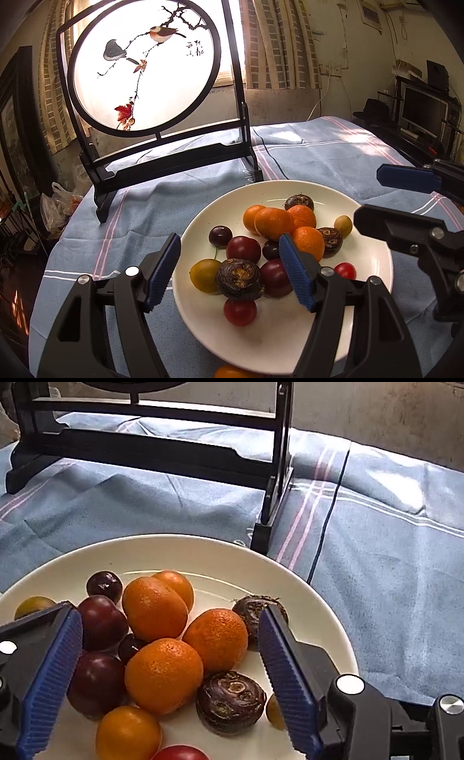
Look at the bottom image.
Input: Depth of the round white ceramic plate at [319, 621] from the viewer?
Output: Approximately 25 centimetres.
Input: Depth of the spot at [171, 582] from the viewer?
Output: Approximately 25 centimetres.
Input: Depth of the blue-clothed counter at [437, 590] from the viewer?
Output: Approximately 32 centimetres.
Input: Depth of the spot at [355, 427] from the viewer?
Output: Approximately 96 centimetres.
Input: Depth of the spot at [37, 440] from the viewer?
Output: Approximately 44 centimetres.
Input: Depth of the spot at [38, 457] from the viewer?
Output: Approximately 45 centimetres.
